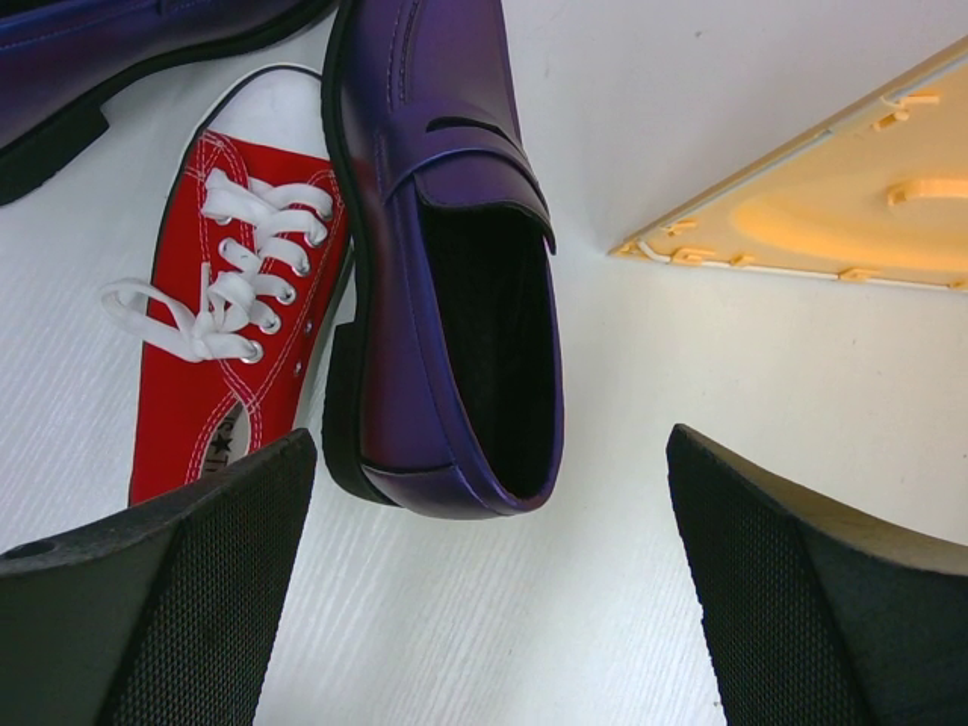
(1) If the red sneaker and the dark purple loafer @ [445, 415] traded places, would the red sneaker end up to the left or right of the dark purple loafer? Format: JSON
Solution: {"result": "right"}
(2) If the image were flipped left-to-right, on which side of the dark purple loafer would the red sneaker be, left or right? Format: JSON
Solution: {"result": "right"}
